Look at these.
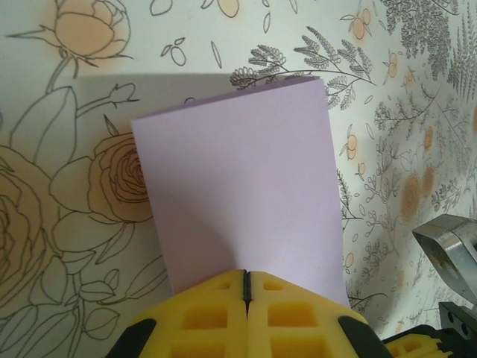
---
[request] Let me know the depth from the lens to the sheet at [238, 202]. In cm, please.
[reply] 9.6 cm
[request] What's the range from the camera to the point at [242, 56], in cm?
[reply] 10.3 cm
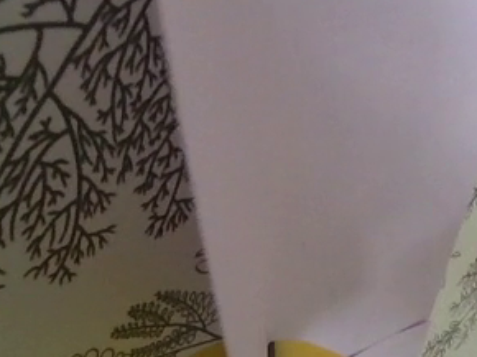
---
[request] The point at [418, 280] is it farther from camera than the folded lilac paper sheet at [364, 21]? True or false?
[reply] true
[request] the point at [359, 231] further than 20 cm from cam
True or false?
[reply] false
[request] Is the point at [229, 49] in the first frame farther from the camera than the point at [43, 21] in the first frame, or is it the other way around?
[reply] the point at [229, 49] in the first frame
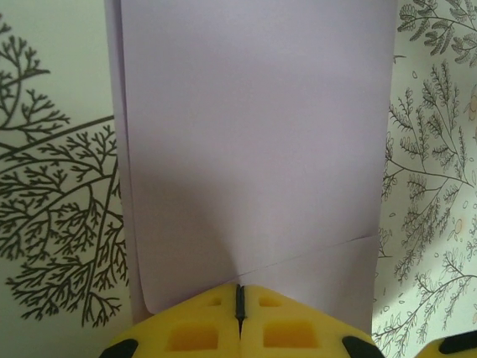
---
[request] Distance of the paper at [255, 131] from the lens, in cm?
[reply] 9.2 cm
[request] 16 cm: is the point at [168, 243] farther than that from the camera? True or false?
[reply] false
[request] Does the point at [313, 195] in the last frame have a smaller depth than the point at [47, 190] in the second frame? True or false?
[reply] false
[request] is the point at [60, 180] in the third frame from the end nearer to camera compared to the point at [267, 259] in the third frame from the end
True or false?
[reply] true
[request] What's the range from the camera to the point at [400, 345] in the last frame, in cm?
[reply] 16.5 cm
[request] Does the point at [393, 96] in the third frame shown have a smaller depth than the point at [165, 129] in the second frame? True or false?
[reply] false
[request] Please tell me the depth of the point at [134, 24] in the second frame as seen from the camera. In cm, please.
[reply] 7.0 cm
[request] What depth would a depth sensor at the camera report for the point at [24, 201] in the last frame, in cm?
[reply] 6.1 cm
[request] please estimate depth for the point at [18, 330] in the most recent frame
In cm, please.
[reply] 6.3 cm
